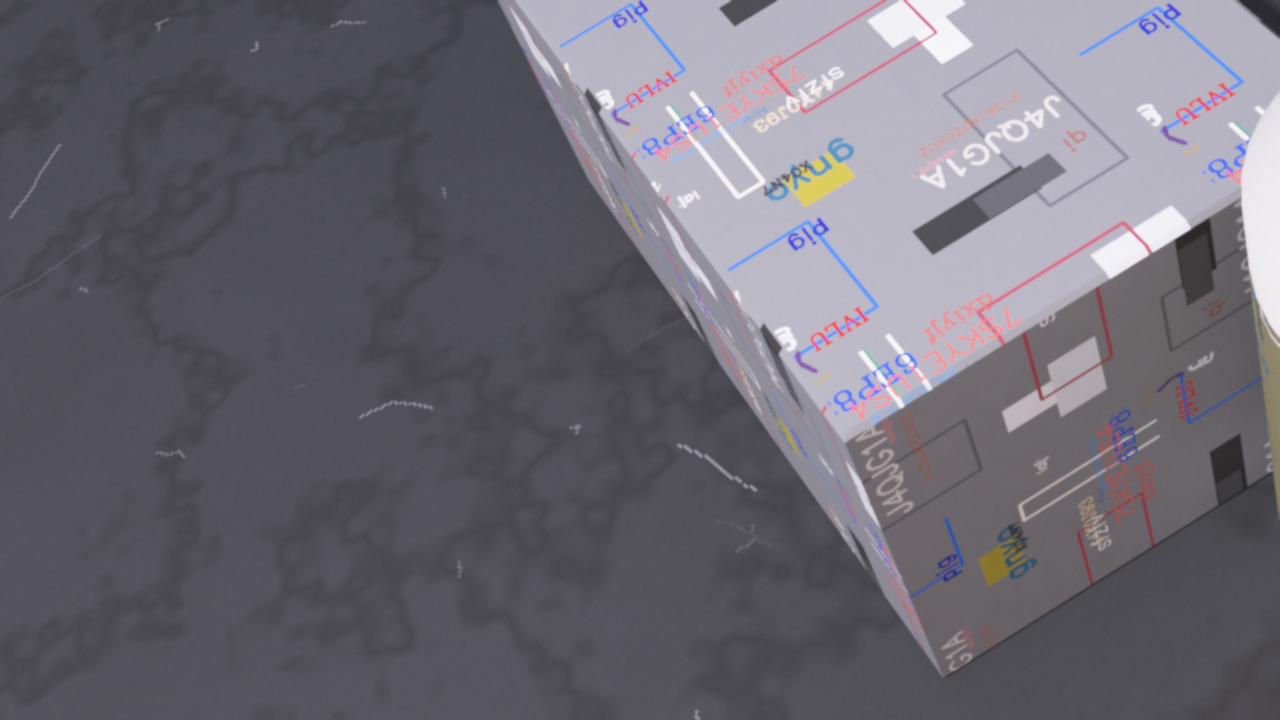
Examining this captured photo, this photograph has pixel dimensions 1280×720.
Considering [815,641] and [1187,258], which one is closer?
[1187,258]

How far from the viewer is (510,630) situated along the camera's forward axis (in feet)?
1.078

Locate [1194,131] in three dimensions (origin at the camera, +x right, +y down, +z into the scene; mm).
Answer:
(72, -29, 260)

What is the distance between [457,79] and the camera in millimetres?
411

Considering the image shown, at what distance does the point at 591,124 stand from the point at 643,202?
0.016 metres

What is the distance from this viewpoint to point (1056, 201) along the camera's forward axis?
0.854 ft

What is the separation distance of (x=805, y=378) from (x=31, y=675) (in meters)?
0.170

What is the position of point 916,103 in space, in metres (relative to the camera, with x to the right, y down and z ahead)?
(0.038, -0.035, 0.278)

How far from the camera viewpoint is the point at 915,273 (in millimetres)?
261

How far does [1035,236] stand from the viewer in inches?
10.16

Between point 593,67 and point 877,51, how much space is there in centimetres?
4.4

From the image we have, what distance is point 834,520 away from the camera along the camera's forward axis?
1.037ft

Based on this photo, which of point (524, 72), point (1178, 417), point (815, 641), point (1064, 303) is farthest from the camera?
point (524, 72)

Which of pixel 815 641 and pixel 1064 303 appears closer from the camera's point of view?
pixel 1064 303

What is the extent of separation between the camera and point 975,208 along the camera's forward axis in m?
0.264

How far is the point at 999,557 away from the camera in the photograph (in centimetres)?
28.4

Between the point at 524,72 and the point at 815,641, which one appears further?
the point at 524,72

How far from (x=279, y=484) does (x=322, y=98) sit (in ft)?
0.316

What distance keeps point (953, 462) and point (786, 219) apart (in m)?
0.040

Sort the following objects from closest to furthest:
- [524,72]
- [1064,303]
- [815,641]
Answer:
[1064,303] < [815,641] < [524,72]

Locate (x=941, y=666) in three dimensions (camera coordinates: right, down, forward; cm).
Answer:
(4.4, 4.5, 29.7)

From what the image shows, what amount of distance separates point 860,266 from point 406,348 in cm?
13.0

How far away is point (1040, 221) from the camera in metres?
0.259
